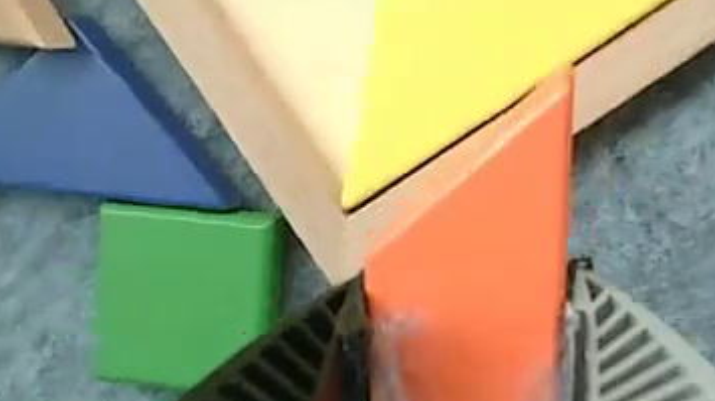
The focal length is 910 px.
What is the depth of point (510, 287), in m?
0.12
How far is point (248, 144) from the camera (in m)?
0.17
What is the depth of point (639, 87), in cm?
15.4
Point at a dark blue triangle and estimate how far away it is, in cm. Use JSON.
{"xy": [73, 121], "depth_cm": 17.3}
